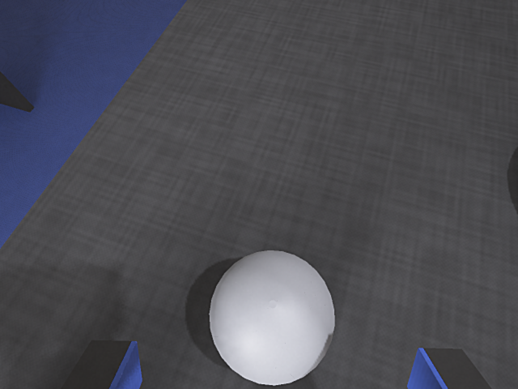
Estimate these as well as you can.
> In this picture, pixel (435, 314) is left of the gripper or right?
right
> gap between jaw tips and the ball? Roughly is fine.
3 cm
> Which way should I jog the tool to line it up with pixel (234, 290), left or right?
left
